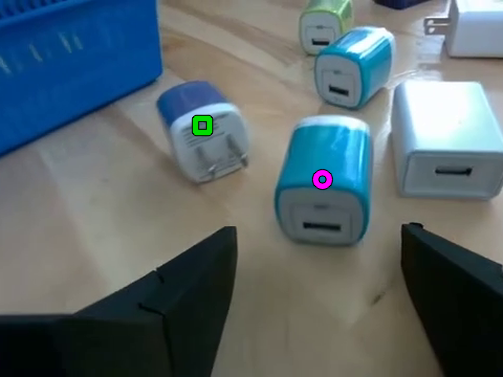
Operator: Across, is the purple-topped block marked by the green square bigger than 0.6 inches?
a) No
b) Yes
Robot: b
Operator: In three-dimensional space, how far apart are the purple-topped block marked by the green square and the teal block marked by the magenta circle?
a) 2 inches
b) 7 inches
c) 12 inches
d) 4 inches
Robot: a
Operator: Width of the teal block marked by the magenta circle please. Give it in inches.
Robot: 1 inch
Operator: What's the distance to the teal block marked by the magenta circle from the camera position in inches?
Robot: 4 inches
